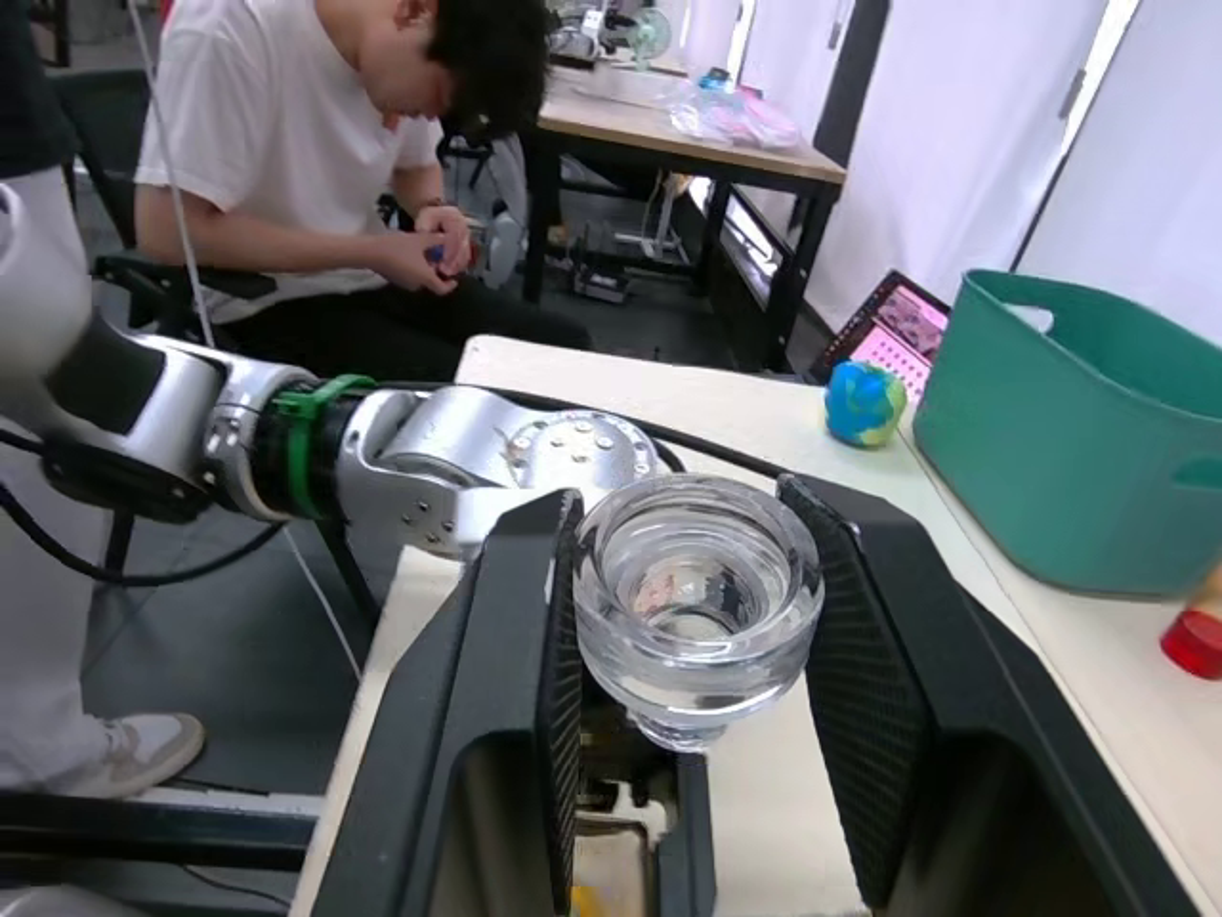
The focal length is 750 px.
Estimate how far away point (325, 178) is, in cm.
103.2
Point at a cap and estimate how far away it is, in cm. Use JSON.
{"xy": [1194, 639], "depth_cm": 46.7}
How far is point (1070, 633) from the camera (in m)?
0.482
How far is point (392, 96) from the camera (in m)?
0.971
